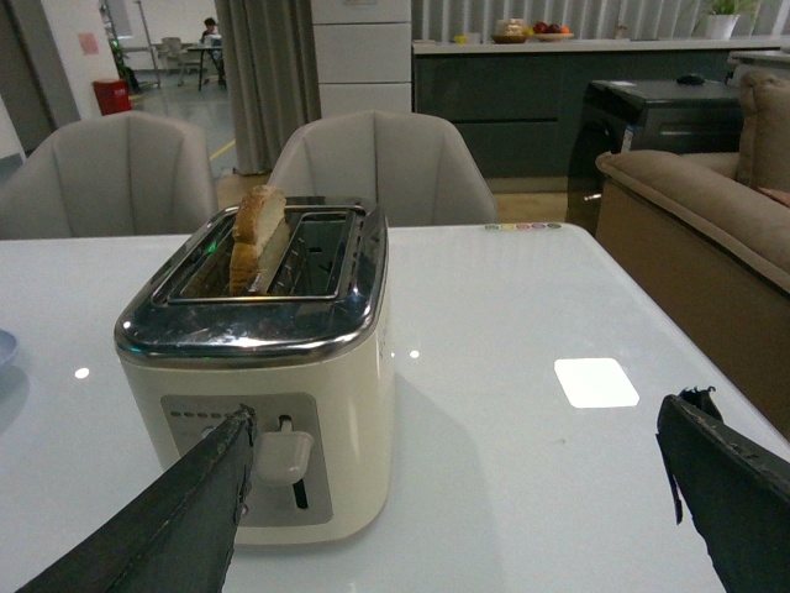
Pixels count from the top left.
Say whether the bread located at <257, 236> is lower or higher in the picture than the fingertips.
higher
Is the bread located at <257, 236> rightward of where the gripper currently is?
no
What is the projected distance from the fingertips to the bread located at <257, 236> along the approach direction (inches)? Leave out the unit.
9.3
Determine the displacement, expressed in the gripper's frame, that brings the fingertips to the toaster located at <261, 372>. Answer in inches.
left by 3.0, then down by 3.3, then forward by 4.7
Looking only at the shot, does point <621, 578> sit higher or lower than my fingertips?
lower
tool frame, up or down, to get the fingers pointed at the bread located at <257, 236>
down
